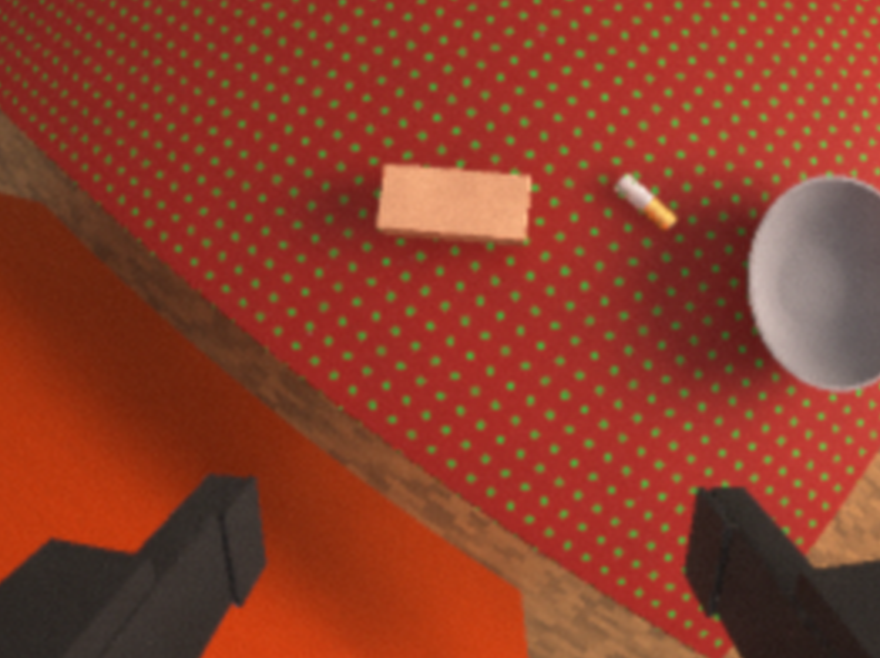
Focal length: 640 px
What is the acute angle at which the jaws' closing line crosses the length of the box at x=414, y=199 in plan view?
~4°

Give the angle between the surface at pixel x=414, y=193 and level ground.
~0°

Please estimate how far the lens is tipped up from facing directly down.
~5°

